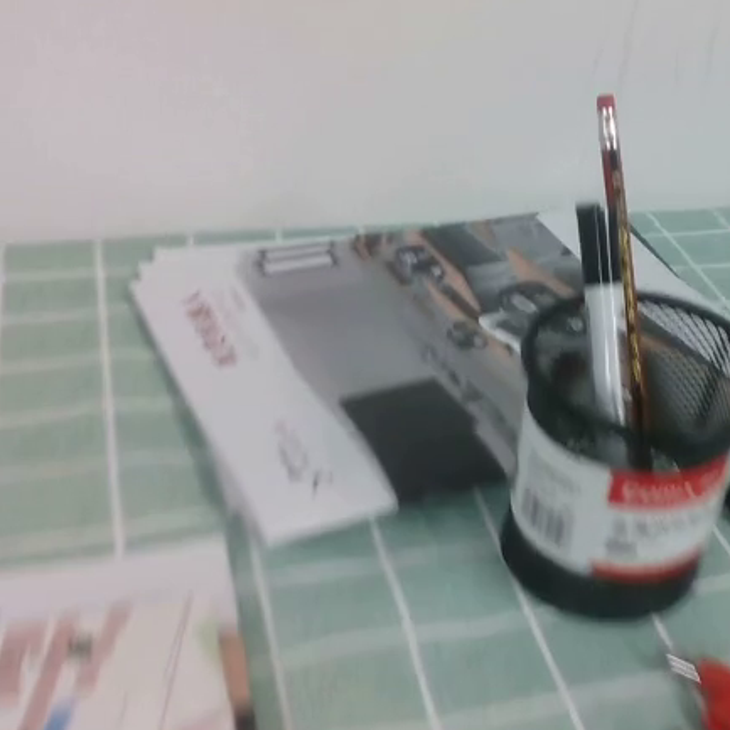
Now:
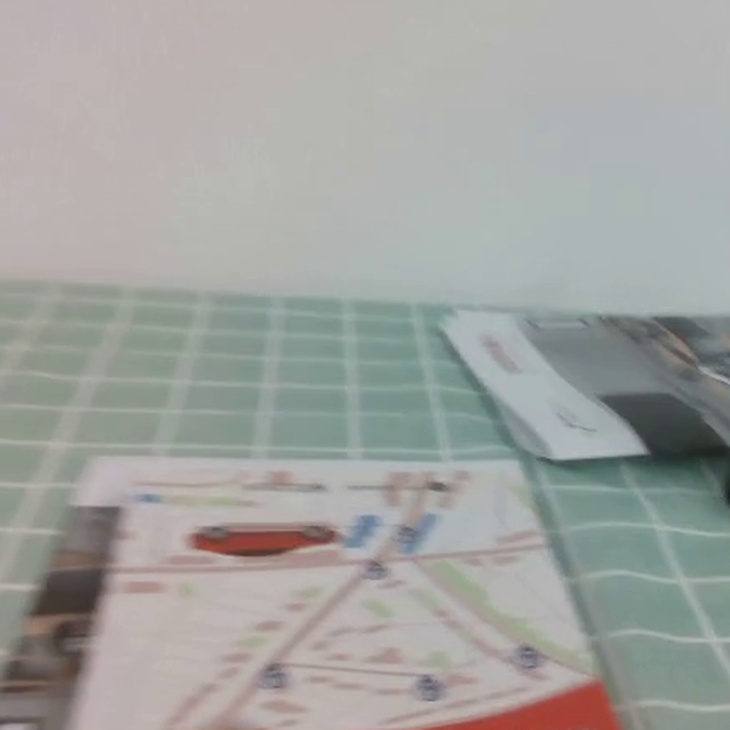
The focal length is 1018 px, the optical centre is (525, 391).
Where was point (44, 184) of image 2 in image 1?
out of view
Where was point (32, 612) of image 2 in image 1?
out of view
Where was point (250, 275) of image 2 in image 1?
out of view
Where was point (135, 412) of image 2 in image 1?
out of view
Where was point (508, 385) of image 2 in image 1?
[215, 394]
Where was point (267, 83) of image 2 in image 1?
out of view
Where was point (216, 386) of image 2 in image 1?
out of view
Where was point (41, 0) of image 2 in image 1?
out of view
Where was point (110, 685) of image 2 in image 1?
out of view
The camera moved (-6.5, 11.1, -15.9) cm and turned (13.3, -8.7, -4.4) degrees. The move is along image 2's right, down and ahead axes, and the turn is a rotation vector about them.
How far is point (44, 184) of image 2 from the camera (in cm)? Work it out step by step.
In image 1: out of view, so can't triangulate
Depth ≈ 74.1 cm
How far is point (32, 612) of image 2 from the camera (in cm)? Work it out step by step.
In image 1: out of view, so can't triangulate
Depth ≈ 41.2 cm
